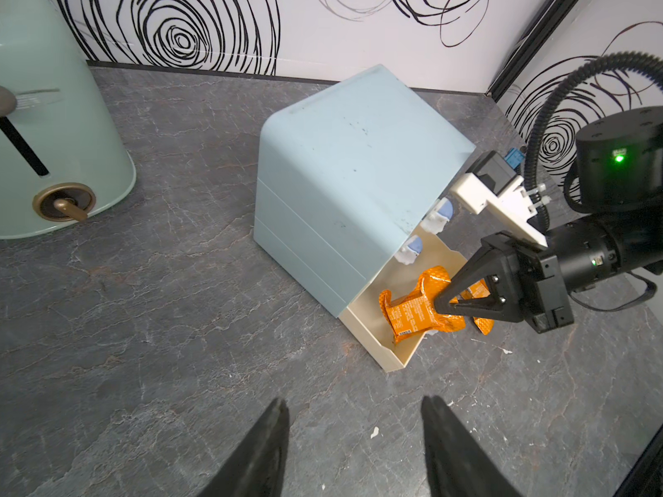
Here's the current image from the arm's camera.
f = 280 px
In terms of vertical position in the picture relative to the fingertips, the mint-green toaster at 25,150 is further up.
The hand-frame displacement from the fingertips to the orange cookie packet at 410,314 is 6 cm right, 10 cm down and 17 cm forward.
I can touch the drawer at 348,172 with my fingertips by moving 1 cm left, 4 cm up and 14 cm forward.
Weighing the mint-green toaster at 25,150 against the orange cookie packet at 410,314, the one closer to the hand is the orange cookie packet.
